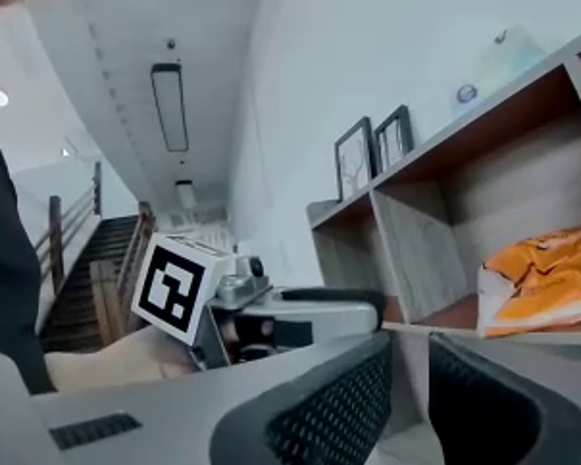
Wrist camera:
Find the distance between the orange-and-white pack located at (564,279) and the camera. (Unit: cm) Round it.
17 cm
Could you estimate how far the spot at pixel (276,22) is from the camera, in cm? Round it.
129 cm
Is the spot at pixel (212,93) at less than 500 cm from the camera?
Yep
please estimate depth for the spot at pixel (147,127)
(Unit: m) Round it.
2.92 m
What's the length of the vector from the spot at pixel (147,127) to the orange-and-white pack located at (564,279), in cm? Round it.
339 cm
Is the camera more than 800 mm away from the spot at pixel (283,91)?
Yep
